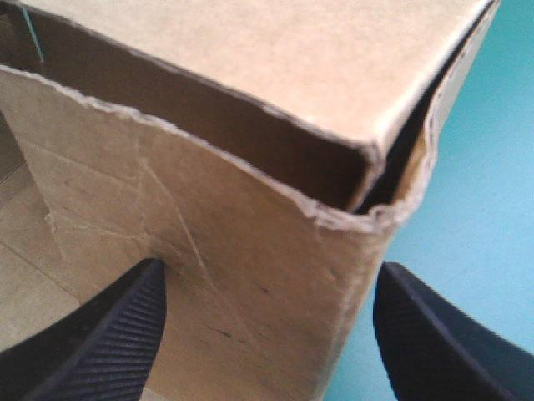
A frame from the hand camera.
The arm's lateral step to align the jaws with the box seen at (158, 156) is three centimetres left.
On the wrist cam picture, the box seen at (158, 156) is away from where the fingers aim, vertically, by four centimetres up.
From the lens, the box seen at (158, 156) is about ten centimetres away.
